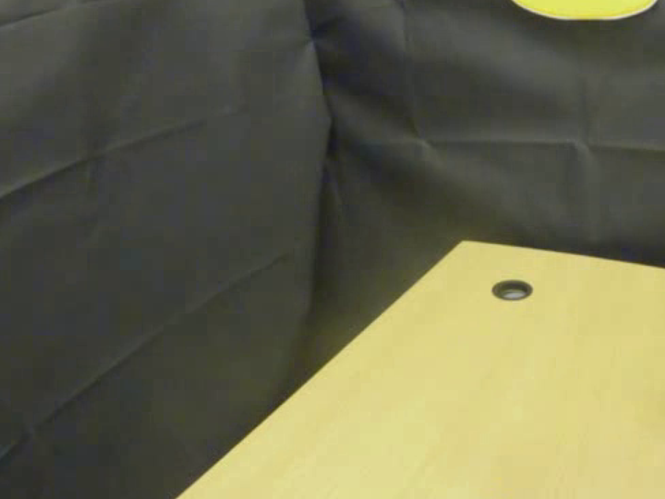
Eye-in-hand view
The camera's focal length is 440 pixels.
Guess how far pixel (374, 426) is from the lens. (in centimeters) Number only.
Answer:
38.2
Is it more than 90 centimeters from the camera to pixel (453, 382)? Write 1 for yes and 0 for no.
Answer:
0
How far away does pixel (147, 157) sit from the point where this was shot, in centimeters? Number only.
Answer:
64.7
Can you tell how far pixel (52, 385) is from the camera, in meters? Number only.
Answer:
0.532
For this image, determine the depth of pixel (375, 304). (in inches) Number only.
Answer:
42.2
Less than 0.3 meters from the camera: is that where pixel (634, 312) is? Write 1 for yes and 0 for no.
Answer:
0
